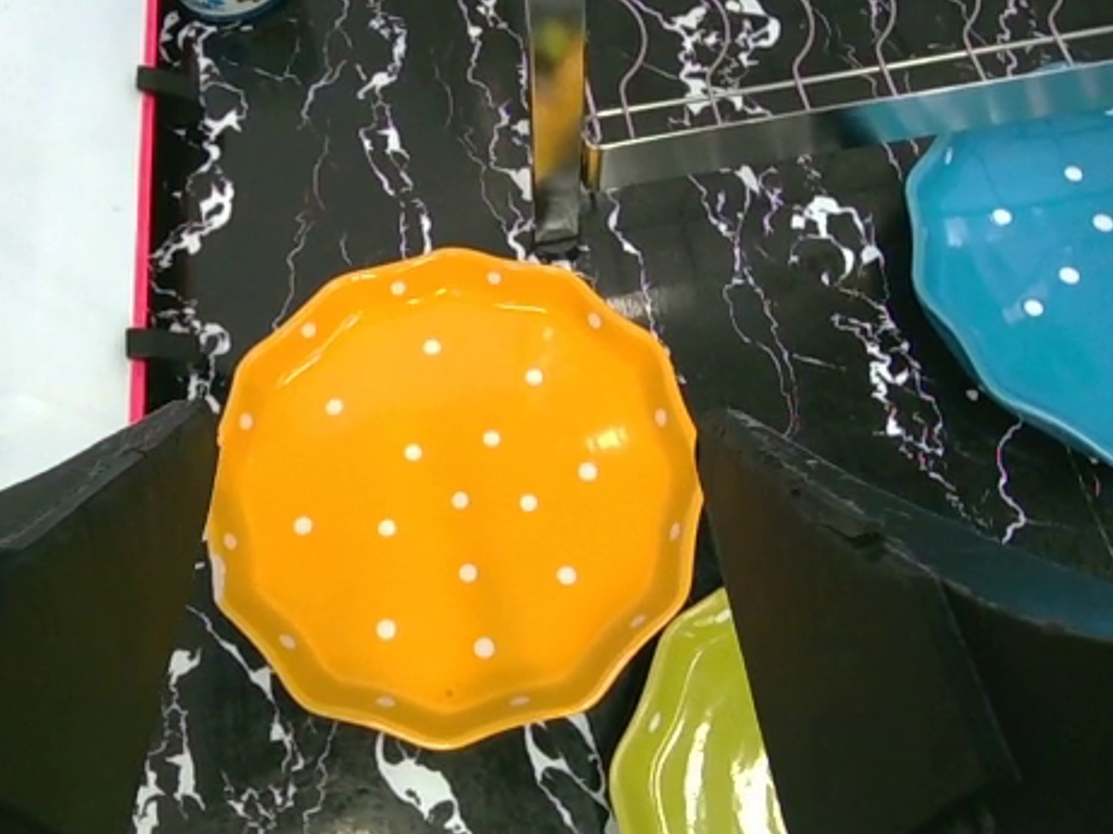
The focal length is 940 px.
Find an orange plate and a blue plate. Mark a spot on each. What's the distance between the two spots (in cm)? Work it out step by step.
Orange plate: pixel (456, 512), depth ~ 36.8 cm
Blue plate: pixel (1078, 235), depth ~ 39.9 cm
Offset across the image ~ 28.9 cm
Depth offset = 39.9 - 36.8 = 3.1 cm
Straight-line distance = sqrt(offset across the image**2 + depth offset**2) = sqrt(28.9**2 + 3.1**2) = 29.1 cm
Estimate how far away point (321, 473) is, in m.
0.379
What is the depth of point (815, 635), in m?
0.104
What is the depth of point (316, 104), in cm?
47.8
